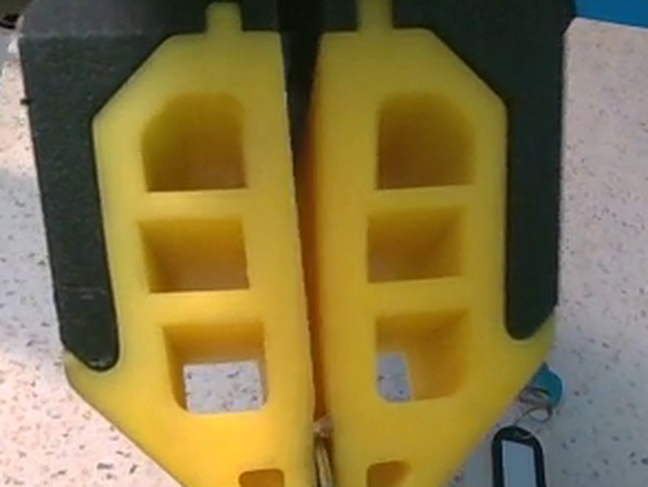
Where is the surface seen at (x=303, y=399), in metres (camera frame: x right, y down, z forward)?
(-0.002, 0.017, 0.092)

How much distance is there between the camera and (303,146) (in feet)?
0.318

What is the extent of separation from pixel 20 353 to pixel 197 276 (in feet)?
0.879

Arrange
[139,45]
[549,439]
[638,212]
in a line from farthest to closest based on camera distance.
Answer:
[638,212]
[549,439]
[139,45]

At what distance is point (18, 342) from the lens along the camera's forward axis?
0.342 m

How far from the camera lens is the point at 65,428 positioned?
31.9 cm

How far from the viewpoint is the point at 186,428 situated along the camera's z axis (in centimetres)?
9.0

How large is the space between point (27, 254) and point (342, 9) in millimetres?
316

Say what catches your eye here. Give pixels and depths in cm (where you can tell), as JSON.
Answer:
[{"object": "black tag", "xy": [519, 479], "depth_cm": 34.8}, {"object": "blue tag", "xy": [545, 384]}]

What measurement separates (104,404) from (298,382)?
0.80 inches

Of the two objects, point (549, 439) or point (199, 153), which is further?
point (549, 439)

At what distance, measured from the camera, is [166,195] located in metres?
0.088

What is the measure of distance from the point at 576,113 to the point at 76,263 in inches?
20.64

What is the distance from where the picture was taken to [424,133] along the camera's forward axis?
95mm

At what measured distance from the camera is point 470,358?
0.309ft

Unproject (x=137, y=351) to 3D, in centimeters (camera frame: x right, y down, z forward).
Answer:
(-1.9, 1.1, 8.9)

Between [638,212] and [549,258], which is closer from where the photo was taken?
[549,258]

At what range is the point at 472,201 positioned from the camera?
0.304 ft
